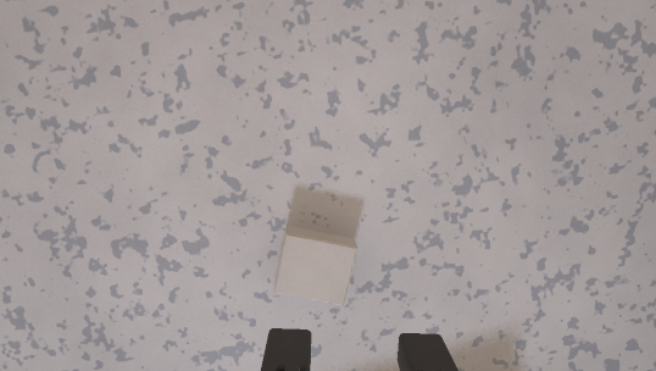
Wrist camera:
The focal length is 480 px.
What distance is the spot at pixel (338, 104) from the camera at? 0.179 metres
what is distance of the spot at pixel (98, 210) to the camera 0.180 metres
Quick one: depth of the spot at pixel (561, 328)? 0.202 metres
